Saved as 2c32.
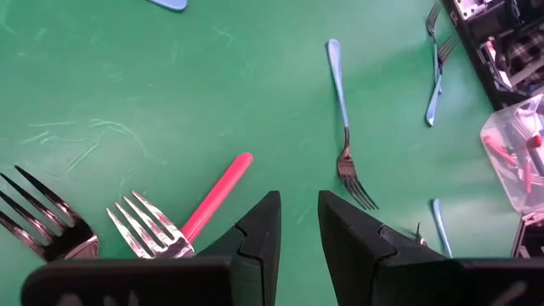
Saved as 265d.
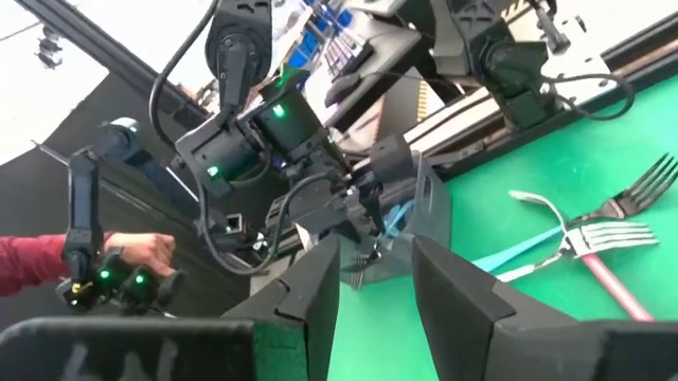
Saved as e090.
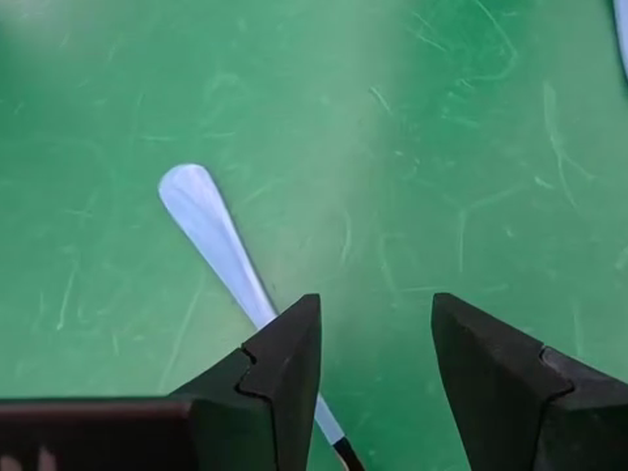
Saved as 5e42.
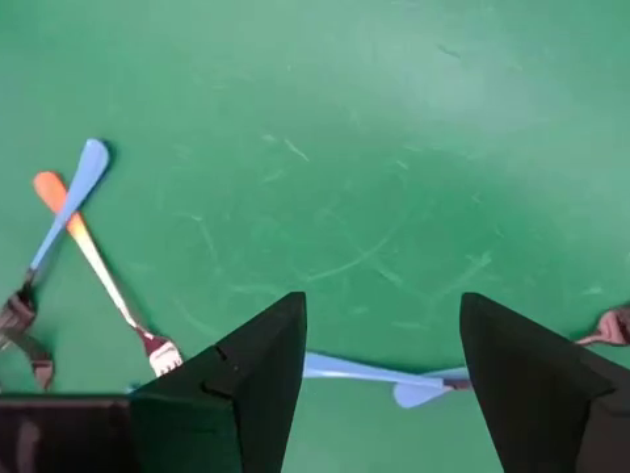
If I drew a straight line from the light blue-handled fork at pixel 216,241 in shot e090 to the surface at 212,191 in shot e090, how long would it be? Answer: The vector from the light blue-handled fork at pixel 216,241 in shot e090 to the surface at 212,191 in shot e090 has a length of 0.020 m.
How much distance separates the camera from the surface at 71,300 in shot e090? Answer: In camera coordinates, the surface at 71,300 in shot e090 has a depth of 0.151 m.
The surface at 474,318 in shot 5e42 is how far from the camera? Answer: Relative to the camera, the surface at 474,318 in shot 5e42 sits at a depth of 0.096 m.
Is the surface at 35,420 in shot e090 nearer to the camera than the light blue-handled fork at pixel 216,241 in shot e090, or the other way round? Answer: Between the light blue-handled fork at pixel 216,241 in shot e090 and the surface at 35,420 in shot e090, the one closer to the camera is the surface at 35,420 in shot e090.
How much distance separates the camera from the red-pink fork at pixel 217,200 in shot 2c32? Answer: The z-distance from the camera to the red-pink fork at pixel 217,200 in shot 2c32 is 0.196 m.
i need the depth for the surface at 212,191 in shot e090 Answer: From the lens, the surface at 212,191 in shot e090 is about 0.163 m away.
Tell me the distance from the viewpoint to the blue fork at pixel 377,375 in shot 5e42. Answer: The estimated depth of the blue fork at pixel 377,375 in shot 5e42 from the camera is 0.266 m.
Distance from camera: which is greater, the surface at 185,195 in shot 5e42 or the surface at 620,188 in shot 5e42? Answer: Of the surface at 185,195 in shot 5e42 and the surface at 620,188 in shot 5e42, the one sitting further away is the surface at 185,195 in shot 5e42.
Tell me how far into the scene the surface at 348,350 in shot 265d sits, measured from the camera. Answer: The surface at 348,350 in shot 265d sits 0.445 m from the camera.
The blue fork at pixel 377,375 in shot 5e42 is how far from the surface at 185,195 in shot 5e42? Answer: The vector from the surface at 185,195 in shot 5e42 to the blue fork at pixel 377,375 in shot 5e42 has a length of 0.174 m.
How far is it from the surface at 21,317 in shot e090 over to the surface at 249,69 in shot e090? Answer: The distance of the surface at 21,317 in shot e090 from the surface at 249,69 in shot e090 is about 0.126 m.
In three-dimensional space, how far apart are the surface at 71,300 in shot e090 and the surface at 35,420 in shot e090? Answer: The distance separating the surface at 71,300 in shot e090 and the surface at 35,420 in shot e090 is roughly 0.130 m.
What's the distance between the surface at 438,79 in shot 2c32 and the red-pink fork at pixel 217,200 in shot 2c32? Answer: A string stretched from the surface at 438,79 in shot 2c32 to the red-pink fork at pixel 217,200 in shot 2c32 would measure 0.435 m.
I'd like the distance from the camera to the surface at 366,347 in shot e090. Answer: Seen from the camera, the surface at 366,347 in shot e090 lies at a depth of 0.143 m.
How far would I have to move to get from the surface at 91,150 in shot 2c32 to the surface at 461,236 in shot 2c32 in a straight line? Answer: The distance from the surface at 91,150 in shot 2c32 to the surface at 461,236 in shot 2c32 is 0.459 m.
